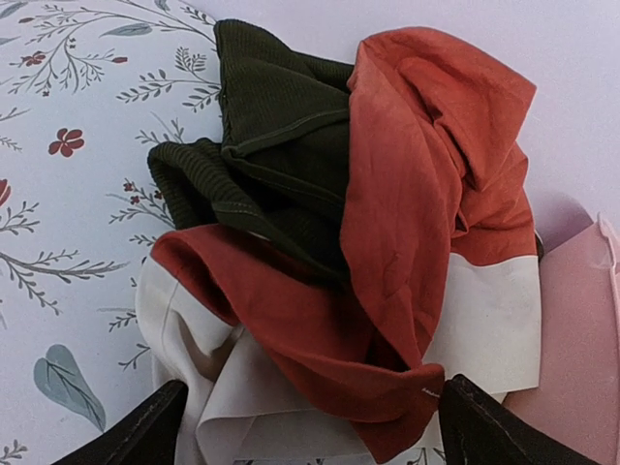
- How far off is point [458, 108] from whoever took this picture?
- 14.1 cm
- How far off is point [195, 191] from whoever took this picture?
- 11.1 cm
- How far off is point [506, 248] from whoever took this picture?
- 16.6 cm
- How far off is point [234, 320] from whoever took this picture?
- 8.8 cm
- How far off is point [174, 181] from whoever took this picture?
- 11.4 cm
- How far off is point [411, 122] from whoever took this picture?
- 13.5 cm
